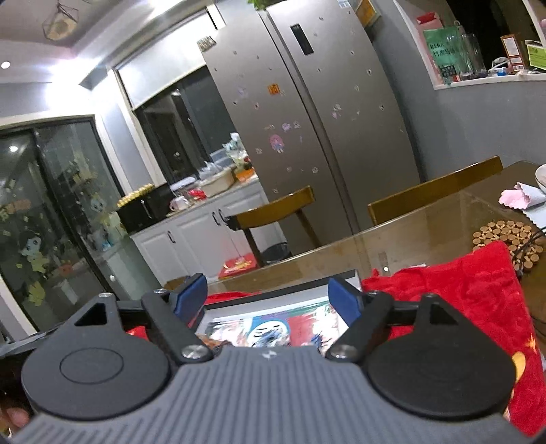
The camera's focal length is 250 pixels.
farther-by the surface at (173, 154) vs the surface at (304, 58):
1.13 metres
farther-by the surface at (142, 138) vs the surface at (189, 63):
0.30 metres
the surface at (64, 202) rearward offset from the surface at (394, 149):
0.26 metres
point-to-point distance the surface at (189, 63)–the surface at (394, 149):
1.84 metres
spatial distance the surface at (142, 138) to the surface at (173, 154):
0.37 metres
